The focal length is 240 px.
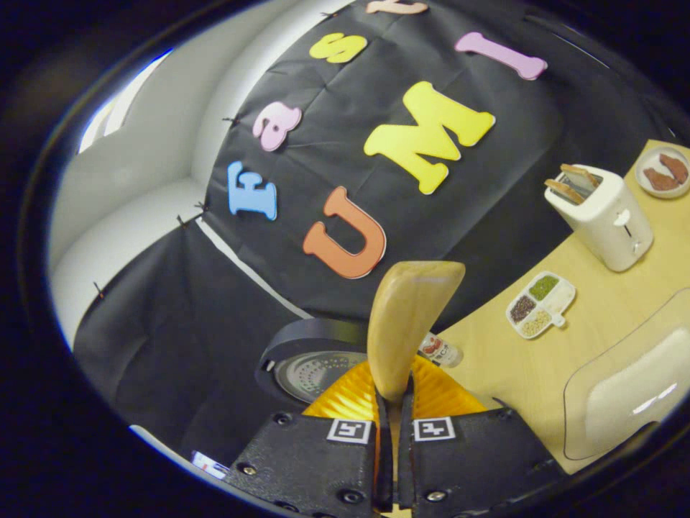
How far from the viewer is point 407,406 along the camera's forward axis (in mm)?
76

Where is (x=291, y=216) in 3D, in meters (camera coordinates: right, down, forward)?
(-0.199, -0.175, 0.818)

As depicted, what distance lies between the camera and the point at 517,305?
43.8 centimetres

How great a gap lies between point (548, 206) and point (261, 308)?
3.757ft

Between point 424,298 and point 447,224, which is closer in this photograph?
point 424,298

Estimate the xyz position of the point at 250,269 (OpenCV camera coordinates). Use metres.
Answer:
(-0.404, 0.047, 0.926)

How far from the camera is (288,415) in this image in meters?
0.067

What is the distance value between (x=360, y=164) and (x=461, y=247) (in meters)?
0.439

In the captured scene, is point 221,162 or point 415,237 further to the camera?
point 221,162

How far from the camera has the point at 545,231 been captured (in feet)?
1.605

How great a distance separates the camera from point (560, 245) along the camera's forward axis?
41.2cm

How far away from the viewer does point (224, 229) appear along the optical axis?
93.0 centimetres

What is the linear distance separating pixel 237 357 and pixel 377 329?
1144mm

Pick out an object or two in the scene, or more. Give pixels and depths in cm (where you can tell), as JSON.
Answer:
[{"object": "white toaster", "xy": [601, 216]}, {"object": "spoon", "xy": [407, 316], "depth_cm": 8.2}, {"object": "cooker lid", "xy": [314, 370]}, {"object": "small jar", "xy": [440, 350], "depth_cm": 50.0}]

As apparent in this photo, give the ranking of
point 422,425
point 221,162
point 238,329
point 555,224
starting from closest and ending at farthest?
point 422,425
point 555,224
point 221,162
point 238,329

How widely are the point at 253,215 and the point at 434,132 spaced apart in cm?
73.5

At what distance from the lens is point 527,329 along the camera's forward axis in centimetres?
34.6

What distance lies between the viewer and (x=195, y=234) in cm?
99.0
